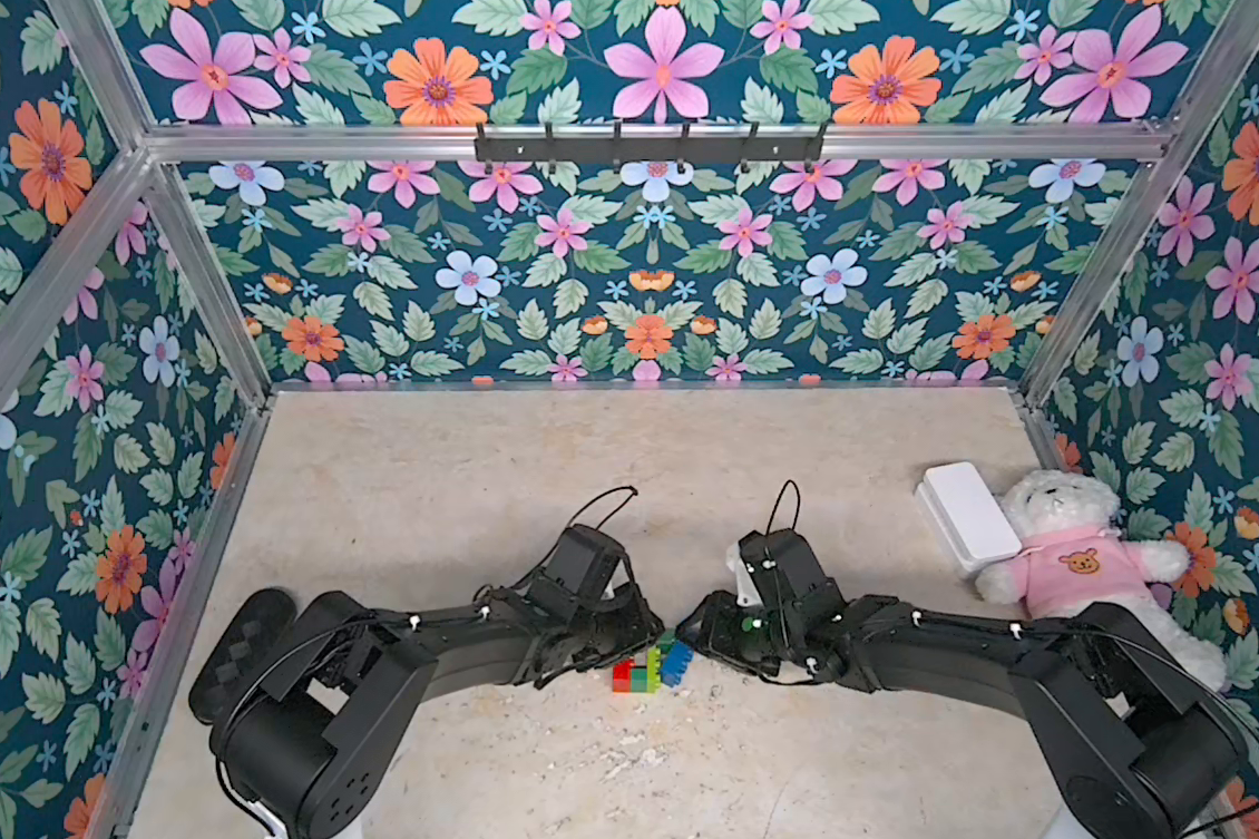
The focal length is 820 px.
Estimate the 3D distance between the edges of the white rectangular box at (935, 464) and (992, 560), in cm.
13.9
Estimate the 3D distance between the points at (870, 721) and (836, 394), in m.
0.509
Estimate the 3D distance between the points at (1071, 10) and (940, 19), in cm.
13.4
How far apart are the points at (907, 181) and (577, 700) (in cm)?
74.2
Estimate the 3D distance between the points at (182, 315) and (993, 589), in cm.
107.6
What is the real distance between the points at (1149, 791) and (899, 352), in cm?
84.3
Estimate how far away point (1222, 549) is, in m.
0.910
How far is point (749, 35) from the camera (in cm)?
86.7
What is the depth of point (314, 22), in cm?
85.4
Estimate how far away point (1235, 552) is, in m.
0.902
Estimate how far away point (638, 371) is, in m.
1.245
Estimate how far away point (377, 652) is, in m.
0.536
